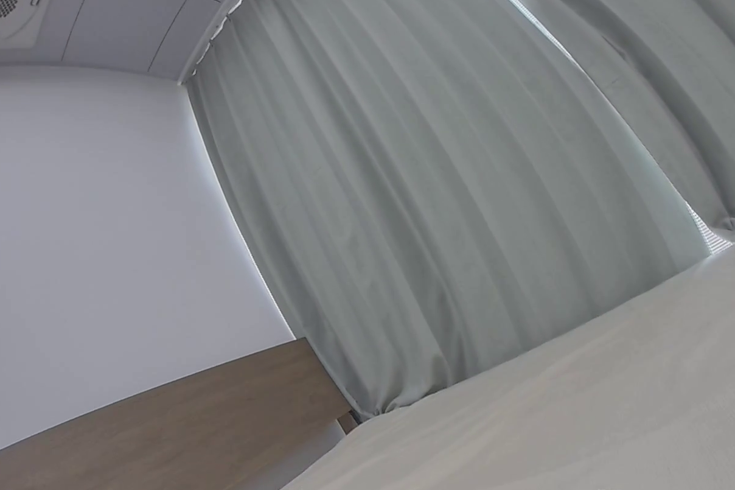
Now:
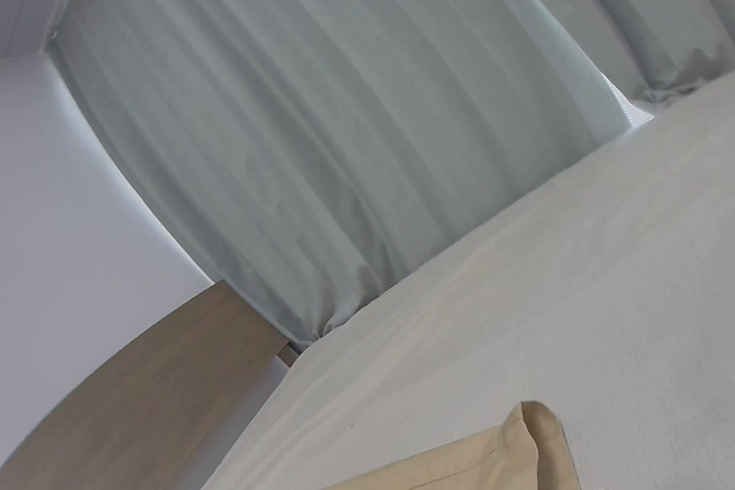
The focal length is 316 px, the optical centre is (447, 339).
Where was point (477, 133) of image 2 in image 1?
[564, 249]
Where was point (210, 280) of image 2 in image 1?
[293, 335]
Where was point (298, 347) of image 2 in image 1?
[359, 417]
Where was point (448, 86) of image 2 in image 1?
[542, 202]
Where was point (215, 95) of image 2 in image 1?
[332, 173]
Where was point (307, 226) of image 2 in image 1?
[393, 309]
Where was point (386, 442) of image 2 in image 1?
out of view
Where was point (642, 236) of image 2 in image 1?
[714, 382]
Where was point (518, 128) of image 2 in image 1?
[602, 248]
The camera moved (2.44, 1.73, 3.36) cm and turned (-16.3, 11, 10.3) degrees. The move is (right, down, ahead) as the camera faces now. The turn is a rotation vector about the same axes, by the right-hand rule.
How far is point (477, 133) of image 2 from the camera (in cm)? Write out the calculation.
Match in image 1: (564, 249)
Lens distortion: too large to triangulate
Depth ≈ 78.4 cm
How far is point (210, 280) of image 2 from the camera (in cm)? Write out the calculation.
Match in image 1: (293, 335)
Lens distortion: too large to triangulate
Depth ≈ 113.3 cm
